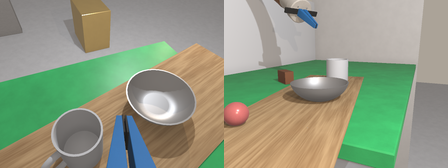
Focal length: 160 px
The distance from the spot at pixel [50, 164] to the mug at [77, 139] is 89 mm.
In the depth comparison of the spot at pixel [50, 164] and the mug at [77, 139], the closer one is the spot at pixel [50, 164].
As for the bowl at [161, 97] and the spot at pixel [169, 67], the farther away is the spot at pixel [169, 67].
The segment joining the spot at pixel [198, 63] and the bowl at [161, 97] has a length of 187 mm.
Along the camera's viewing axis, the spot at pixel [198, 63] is 461 mm out.
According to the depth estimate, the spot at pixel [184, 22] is 2290 mm from the camera.
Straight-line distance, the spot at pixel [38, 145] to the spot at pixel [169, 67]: 367 mm.
